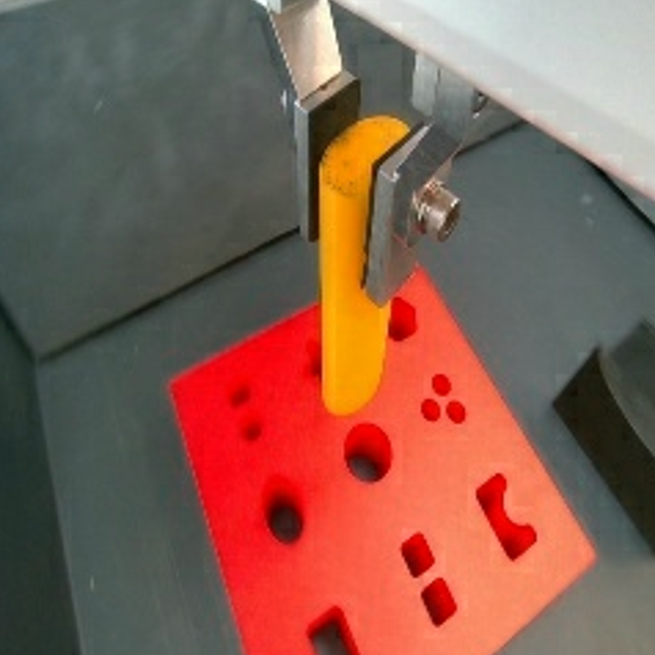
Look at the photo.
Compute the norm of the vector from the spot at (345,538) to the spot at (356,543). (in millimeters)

8 millimeters or so.

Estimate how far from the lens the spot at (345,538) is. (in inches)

Close to 11.4 inches.

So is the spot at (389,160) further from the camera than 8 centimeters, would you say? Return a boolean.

true

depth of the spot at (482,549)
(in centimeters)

It's roughly 29.0 centimeters from the lens.

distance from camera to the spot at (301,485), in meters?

Its depth is about 0.304 meters.

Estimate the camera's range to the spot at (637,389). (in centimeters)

The depth is 40.1 centimeters.

